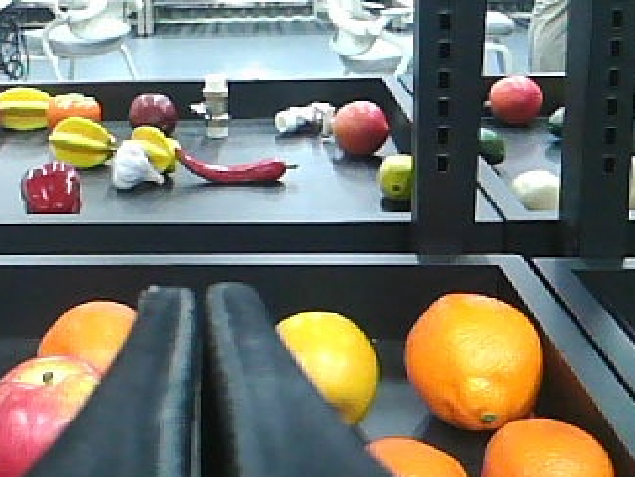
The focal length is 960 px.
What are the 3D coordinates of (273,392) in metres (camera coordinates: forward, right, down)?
(0.094, -0.004, 0.014)

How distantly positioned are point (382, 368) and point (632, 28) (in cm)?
33.0

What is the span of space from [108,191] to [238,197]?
16.7cm

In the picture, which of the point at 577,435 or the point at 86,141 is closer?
the point at 577,435

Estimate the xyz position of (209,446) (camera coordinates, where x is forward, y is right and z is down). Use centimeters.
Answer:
(10.8, -1.2, 2.2)

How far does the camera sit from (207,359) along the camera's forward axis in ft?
0.344

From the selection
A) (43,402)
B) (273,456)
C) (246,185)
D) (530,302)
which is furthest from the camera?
(246,185)

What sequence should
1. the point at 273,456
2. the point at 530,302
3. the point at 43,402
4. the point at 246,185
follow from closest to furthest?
the point at 273,456
the point at 43,402
the point at 530,302
the point at 246,185

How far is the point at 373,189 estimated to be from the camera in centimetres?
121.2

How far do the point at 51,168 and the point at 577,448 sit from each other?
68.1cm

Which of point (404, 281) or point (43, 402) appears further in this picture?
point (404, 281)

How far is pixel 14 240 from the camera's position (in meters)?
0.902

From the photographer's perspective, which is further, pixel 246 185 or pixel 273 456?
pixel 246 185

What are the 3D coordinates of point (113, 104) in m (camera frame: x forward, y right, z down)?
(1.477, -0.313, -0.206)

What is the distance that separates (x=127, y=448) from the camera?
0.271ft

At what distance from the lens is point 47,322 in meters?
0.826

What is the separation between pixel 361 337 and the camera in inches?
27.52

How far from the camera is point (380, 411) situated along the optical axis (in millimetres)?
737

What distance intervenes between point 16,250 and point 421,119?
1.298 feet

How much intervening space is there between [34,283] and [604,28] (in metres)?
0.507

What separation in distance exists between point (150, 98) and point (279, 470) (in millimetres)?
1354

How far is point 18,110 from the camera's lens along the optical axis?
1.441m

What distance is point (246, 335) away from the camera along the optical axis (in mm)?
105
